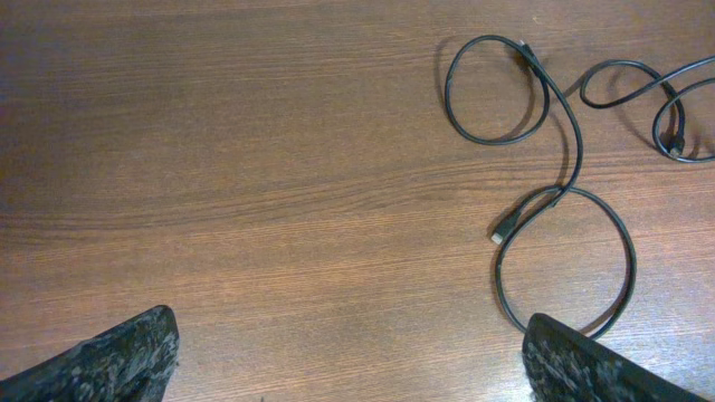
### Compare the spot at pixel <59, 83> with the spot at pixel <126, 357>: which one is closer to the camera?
The spot at pixel <126, 357>.

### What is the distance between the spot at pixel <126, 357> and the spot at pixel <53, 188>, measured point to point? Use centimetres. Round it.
44 cm.

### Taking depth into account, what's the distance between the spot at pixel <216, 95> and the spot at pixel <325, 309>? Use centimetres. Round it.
28 cm.

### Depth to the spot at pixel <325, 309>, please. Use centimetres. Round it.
38 cm.

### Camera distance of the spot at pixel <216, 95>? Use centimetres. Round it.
43 cm.

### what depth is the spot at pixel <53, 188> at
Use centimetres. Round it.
40 cm.

